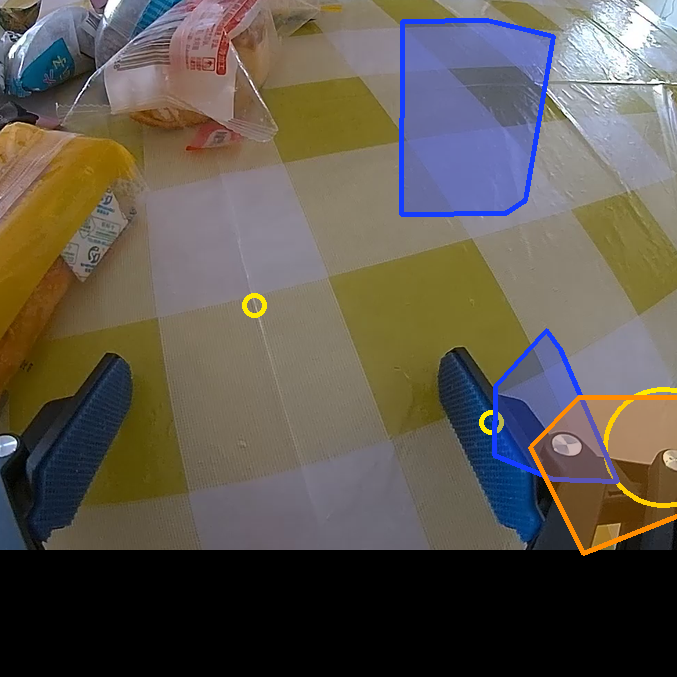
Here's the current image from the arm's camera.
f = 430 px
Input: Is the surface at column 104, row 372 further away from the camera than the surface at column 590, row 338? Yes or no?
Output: no
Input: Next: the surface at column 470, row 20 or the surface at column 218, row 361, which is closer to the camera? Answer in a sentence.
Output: It looks like the surface at column 218, row 361 is nearer.
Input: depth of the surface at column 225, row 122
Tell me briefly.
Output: Somewhere near 5.7 inches.
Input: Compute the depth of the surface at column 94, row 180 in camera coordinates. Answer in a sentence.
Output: The depth is 4.6 inches.
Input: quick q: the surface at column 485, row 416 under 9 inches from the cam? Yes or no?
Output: yes
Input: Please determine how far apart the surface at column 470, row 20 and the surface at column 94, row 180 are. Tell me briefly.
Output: Around 11.2 inches.
